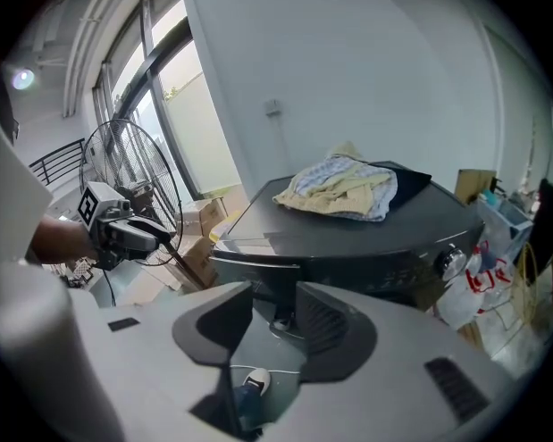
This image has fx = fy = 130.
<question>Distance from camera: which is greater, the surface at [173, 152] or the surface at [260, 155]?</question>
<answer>The surface at [173, 152] is more distant.</answer>
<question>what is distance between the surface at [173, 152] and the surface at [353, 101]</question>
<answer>It comes to 1855 millimetres.</answer>
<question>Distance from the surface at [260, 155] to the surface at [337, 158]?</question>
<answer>Estimated: 618 millimetres.</answer>
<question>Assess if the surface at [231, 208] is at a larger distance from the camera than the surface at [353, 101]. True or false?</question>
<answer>true</answer>
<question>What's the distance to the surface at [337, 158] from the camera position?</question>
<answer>Roughly 381 millimetres from the viewpoint.</answer>
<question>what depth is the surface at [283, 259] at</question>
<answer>That's 217 millimetres.</answer>
